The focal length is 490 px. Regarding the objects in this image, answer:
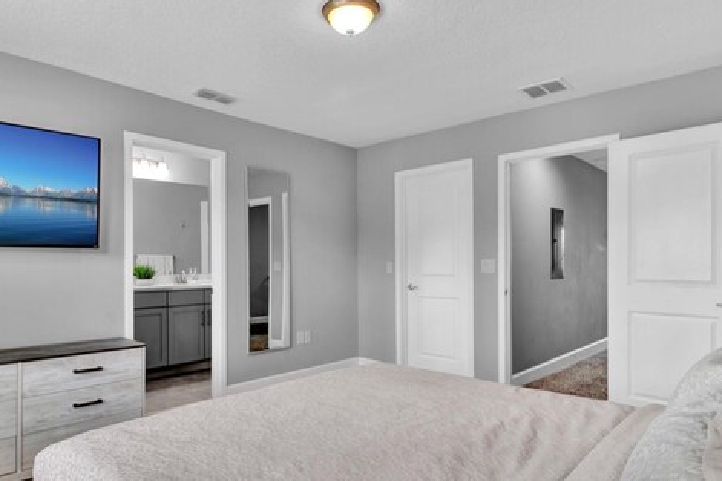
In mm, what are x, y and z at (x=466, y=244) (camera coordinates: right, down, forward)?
(956, 44, 4630)

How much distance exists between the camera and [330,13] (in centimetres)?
257

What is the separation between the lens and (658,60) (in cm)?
340

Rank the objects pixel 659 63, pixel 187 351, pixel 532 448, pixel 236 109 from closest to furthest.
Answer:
pixel 532 448 < pixel 659 63 < pixel 236 109 < pixel 187 351

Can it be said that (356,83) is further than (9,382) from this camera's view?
Yes

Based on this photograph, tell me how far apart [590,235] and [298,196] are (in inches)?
152

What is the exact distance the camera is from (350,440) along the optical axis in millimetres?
1493

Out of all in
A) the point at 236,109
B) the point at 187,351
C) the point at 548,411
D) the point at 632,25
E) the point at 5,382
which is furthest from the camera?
the point at 187,351

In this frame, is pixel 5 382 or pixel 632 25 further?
pixel 632 25

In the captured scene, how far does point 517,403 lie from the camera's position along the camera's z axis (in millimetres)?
1937

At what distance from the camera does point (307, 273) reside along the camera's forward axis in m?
4.89

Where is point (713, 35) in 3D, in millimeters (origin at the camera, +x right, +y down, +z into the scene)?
(1999, -1159, 3072)

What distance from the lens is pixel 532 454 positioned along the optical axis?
1.43m

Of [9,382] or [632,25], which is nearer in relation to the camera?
[9,382]

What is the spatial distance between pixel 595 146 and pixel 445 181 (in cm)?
131

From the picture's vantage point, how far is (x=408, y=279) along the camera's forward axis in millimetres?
5062

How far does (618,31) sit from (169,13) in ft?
8.09

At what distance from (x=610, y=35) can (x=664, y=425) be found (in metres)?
2.63

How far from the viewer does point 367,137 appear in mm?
5104

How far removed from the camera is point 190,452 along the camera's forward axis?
137cm

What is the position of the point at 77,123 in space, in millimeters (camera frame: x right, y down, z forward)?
(-1917, -790, 3225)

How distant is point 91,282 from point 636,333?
379 centimetres

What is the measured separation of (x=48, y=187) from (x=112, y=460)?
2.34 m
